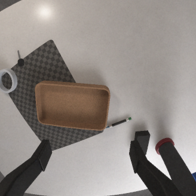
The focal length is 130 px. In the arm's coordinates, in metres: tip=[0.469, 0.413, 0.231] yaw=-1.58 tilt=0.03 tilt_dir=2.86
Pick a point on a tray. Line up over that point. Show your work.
Tray: at (72, 104)
Where the gripper would land: (96, 80)
Error right in the picture ≈ -0.084 m
Error up in the picture ≈ -0.086 m
Picture right, in the arm's axes = (cos(yaw), sin(yaw)) = (cos(-1.58), sin(-1.58)) = (-0.009, -1.000)
Picture up, in the arm's axes = (-sin(yaw), cos(yaw)) = (1.000, -0.009)
Move = error right × picture right + error up × picture up = -0.084 × (-0.009, -1.000) + (-0.086) × (1.000, -0.009) = (-0.085, 0.085) m
New position = tip + move = (0.469, 0.413) + (-0.085, 0.085) = (0.384, 0.498) m
Length of the move = √((-0.085)² + 0.085²) = 0.120 m
Lined up before the move (within 0.02 m)? 0.120 ≥ 0.02, so no
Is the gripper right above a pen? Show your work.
Pen: at (119, 122)
Where the gripper would land: (96, 80)
Error right in the picture ≈ 0.081 m
Error up in the picture ≈ -0.155 m
Picture right, in the arm's axes = (cos(yaw), sin(yaw)) = (cos(-1.58), sin(-1.58)) = (-0.009, -1.000)
Picture up, in the arm's axes = (-sin(yaw), cos(yaw)) = (1.000, -0.009)
Move = error right × picture right + error up × picture up = 0.081 × (-0.009, -1.000) + (-0.155) × (1.000, -0.009) = (-0.156, -0.080) m
New position = tip + move = (0.469, 0.413) + (-0.156, -0.080) = (0.313, 0.333) m
Length of the move = √((-0.156)² + (-0.080)²) = 0.175 m
Lined up (within 0.02 m)? 0.175 ≥ 0.02, so no
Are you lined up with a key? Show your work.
Key: at (20, 60)
Where the gripper would land: (96, 80)
Error right in the picture ≈ -0.270 m
Error up in the picture ≈ 0.081 m
Picture right, in the arm's axes = (cos(yaw), sin(yaw)) = (cos(-1.58), sin(-1.58)) = (-0.009, -1.000)
Picture up, in the arm's axes = (-sin(yaw), cos(yaw)) = (1.000, -0.009)
Move = error right × picture right + error up × picture up = -0.270 × (-0.009, -1.000) + 0.081 × (1.000, -0.009) = (0.083, 0.269) m
New position = tip + move = (0.469, 0.413) + (0.083, 0.269) = (0.552, 0.682) m
Length of the move = √(0.083² + 0.269²) = 0.282 m
Lined up (within 0.02 m)? 0.282 ≥ 0.02, so no
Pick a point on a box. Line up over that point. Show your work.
Box: at (143, 139)
Where the gripper would land: (96, 80)
Error right in the picture ≈ 0.176 m
Error up in the picture ≈ -0.220 m
Picture right, in the arm's axes = (cos(yaw), sin(yaw)) = (cos(-1.58), sin(-1.58)) = (-0.009, -1.000)
Picture up, in the arm's axes = (-sin(yaw), cos(yaw)) = (1.000, -0.009)
Move = error right × picture right + error up × picture up = 0.176 × (-0.009, -1.000) + (-0.220) × (1.000, -0.009) = (-0.222, -0.174) m
New position = tip + move = (0.469, 0.413) + (-0.222, -0.174) = (0.247, 0.239) m
Length of the move = √((-0.222)² + (-0.174)²) = 0.282 m
Lined up before the move (within 0.02 m)? 0.282 ≥ 0.02, so no
